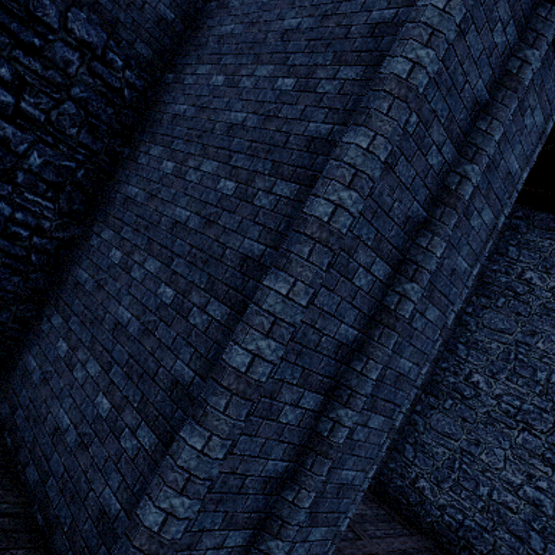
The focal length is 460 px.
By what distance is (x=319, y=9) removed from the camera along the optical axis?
577 centimetres

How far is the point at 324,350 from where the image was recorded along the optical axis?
4598 millimetres

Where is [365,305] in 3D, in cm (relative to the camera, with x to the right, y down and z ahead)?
(90, 27, 483)

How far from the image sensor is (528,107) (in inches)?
230

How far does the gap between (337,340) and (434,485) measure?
1106 cm

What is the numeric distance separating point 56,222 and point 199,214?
116 inches

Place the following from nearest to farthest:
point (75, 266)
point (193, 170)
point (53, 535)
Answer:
point (53, 535) < point (193, 170) < point (75, 266)

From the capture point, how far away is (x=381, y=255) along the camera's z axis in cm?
472

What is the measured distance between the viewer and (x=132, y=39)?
24.0 ft

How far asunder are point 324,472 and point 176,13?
7484mm

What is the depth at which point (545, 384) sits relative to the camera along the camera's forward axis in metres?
13.0

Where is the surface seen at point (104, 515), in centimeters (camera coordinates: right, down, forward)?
(-179, 242, 481)

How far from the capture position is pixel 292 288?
4059 millimetres

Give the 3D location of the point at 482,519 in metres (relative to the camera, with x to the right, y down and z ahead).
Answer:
(5.28, 6.23, 12.79)

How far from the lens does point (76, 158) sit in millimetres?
7043

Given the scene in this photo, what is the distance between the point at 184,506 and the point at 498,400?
38.8 ft

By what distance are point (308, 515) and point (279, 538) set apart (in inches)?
26.0

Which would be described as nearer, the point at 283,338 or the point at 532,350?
the point at 283,338

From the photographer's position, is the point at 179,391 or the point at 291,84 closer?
the point at 179,391

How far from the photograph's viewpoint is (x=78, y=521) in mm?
5004

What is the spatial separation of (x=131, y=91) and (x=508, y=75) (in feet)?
18.2

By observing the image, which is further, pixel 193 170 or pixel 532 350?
pixel 532 350

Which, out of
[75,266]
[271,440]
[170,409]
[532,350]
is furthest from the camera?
[532,350]
